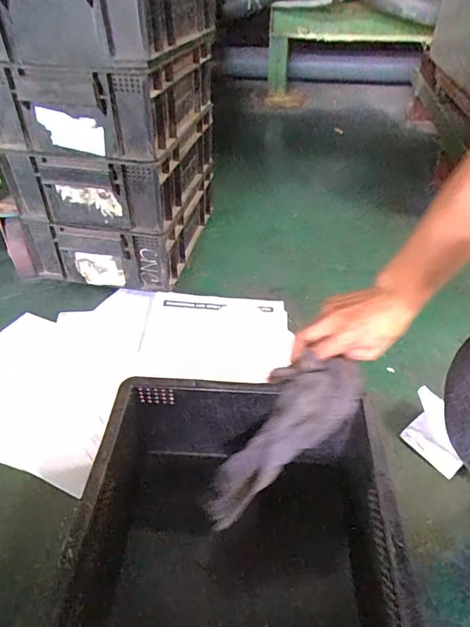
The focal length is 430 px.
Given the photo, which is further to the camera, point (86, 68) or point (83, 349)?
point (83, 349)

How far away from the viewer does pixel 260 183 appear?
117.0cm

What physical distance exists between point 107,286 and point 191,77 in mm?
376

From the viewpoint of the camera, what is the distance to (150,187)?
629 mm

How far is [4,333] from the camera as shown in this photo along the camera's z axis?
67.0 cm

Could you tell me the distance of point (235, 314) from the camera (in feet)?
2.33

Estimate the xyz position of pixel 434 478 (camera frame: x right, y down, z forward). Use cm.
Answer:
(22.6, 18.7, 48.6)

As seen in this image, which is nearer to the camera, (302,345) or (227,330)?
(302,345)

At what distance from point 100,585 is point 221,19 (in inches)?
78.10

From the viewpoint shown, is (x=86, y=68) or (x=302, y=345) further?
(x=86, y=68)

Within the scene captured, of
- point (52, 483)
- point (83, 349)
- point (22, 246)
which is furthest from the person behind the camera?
point (22, 246)

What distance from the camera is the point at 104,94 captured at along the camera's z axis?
547 millimetres

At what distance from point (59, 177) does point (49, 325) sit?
0.741 feet

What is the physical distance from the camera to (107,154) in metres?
0.61

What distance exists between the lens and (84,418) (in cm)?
55.2

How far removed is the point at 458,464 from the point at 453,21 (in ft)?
4.38

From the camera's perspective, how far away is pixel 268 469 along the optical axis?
0.39 metres

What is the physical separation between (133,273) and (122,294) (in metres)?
0.05

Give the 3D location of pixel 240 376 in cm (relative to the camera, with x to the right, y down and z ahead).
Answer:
(0.8, 9.8, 66.6)

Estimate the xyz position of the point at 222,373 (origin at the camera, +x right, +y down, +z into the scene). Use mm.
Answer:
(-19, 93, 663)

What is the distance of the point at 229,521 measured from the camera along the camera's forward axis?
1.276 ft

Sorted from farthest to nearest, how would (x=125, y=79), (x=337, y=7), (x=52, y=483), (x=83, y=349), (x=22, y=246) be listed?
1. (x=337, y=7)
2. (x=22, y=246)
3. (x=83, y=349)
4. (x=125, y=79)
5. (x=52, y=483)

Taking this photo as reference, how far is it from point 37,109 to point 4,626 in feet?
1.89
